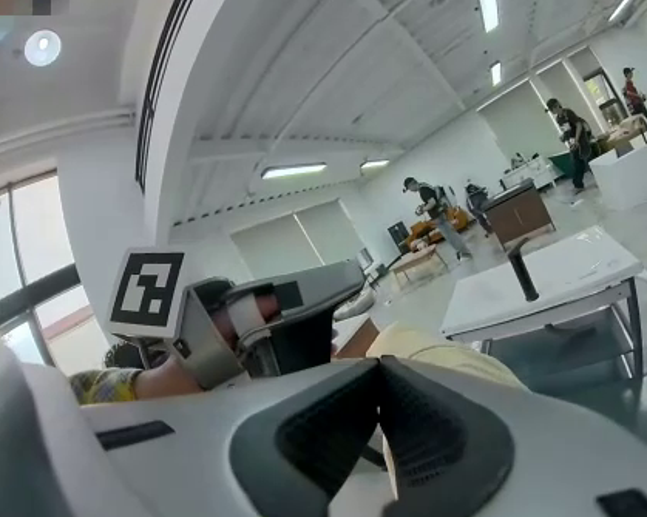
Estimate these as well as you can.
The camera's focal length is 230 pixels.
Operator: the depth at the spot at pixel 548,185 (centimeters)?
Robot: 336.3
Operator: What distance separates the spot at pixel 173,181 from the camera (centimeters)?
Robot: 216.6
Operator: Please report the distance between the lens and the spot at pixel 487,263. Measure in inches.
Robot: 105.2
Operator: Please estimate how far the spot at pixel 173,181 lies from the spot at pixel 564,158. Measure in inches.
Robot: 252.1
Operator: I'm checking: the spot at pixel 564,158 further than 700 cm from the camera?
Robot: No.
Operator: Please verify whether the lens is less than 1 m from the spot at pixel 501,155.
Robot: No.
